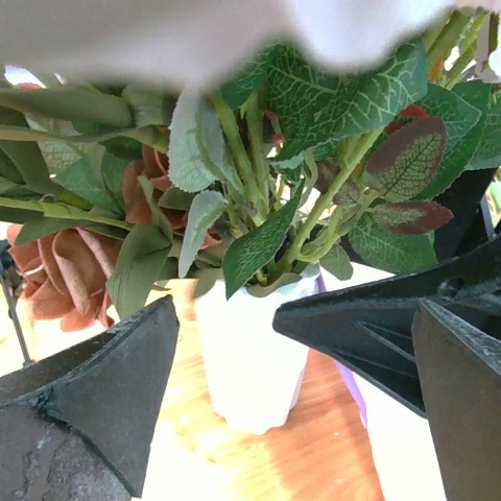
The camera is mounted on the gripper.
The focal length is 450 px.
(1) In this image, is the green rose stem at (58, 211) less than 0.05 m from the tips of the fingers? Return a boolean.
Solution: false
(2) Measure how far the flower at (65, 263) is from the gripper's fingertips.
Solution: 0.074 m
(3) Determine if the end effector, advanced 0.02 m along its pointing direction, would still be short of the leaf at (403, 164). Return a boolean.
Solution: true
(4) Is the robot's tool lined up with the leaf at (403, 164), allowing 0.02 m of error? Return a boolean.
Solution: false
